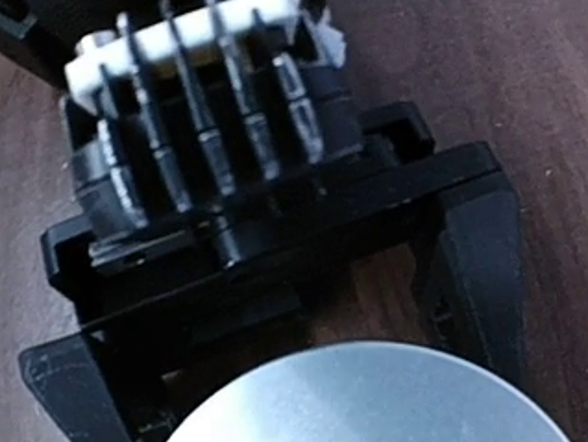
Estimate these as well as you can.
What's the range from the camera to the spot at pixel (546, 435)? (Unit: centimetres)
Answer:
around 9 centimetres
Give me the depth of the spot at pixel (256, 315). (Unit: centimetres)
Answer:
around 18 centimetres
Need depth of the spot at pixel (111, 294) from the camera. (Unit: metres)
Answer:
around 0.16 metres
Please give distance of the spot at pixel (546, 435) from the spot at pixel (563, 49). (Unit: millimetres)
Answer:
around 190 millimetres
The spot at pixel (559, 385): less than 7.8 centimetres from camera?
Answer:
no
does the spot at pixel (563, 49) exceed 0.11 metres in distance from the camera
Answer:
yes
